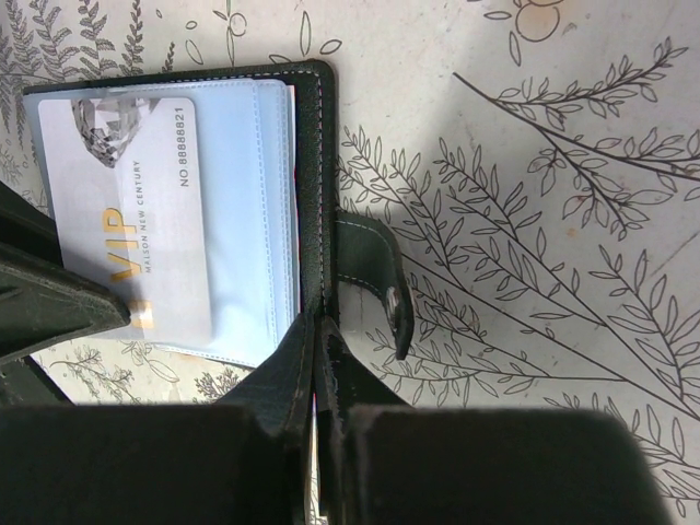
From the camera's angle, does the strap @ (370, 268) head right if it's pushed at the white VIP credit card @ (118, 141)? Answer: no
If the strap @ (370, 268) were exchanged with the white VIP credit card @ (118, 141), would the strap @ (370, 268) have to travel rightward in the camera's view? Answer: no
